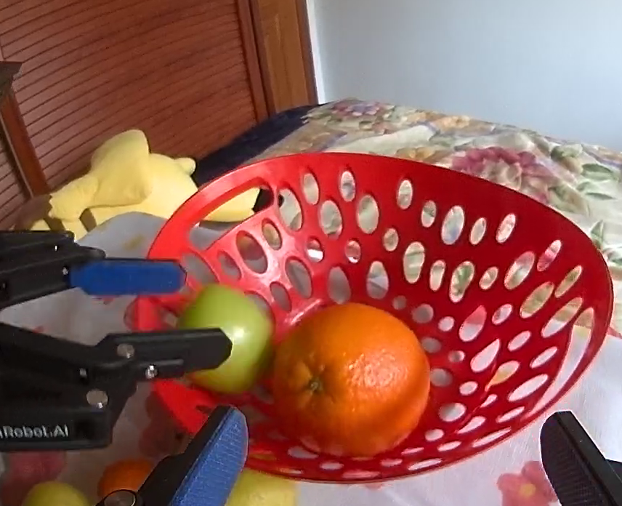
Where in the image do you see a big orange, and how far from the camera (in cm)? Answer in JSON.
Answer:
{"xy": [352, 377], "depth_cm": 17.8}

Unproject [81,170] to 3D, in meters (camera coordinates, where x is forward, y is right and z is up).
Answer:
(0.874, -0.506, 0.184)

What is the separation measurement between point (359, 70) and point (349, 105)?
937 millimetres

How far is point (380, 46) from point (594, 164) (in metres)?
1.364

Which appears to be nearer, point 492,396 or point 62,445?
point 62,445

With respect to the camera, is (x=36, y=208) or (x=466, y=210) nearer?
(x=466, y=210)

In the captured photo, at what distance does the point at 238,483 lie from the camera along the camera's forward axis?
0.178 metres

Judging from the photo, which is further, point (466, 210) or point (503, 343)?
point (466, 210)

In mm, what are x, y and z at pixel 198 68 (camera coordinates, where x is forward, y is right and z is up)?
(1061, -304, 470)

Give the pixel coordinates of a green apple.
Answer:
(232,334)

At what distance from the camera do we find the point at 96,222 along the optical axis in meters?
0.684

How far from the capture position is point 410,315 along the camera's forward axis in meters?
0.308

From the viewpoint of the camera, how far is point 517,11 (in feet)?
4.910

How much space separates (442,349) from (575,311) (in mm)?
105

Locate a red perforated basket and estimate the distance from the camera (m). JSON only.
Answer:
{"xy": [580, 275], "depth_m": 0.194}

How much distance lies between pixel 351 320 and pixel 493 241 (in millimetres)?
128

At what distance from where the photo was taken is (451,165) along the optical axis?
1.020 metres

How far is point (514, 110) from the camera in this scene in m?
1.769

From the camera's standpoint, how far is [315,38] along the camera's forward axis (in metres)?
2.152

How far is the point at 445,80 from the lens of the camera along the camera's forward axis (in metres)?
1.890
